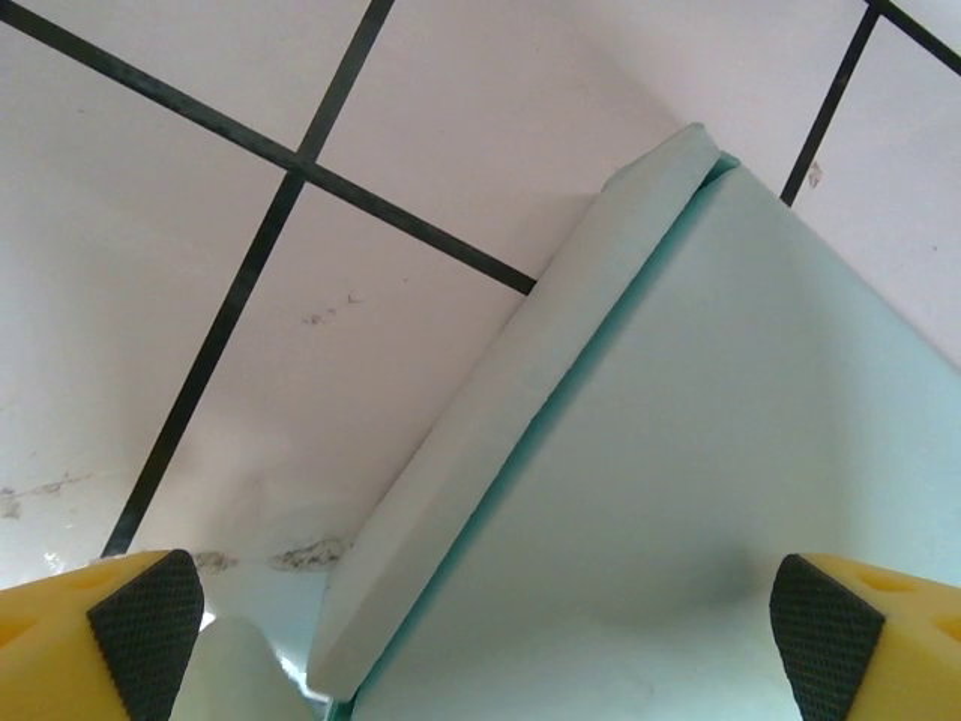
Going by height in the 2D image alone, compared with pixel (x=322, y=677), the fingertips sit higher.
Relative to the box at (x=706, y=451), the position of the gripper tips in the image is lower.
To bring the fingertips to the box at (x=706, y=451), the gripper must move 3.4 centimeters right, 1.9 centimeters up and 0.9 centimeters forward.
